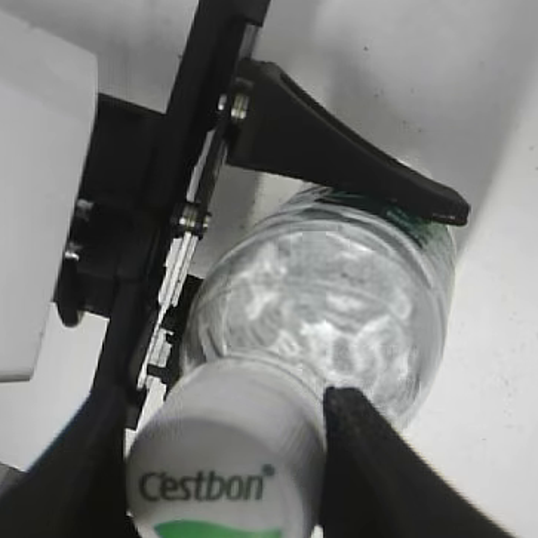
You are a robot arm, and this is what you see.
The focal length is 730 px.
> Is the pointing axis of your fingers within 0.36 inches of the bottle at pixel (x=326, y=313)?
Nope
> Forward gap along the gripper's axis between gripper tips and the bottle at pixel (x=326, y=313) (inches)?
1.6
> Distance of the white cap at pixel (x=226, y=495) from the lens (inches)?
4.2
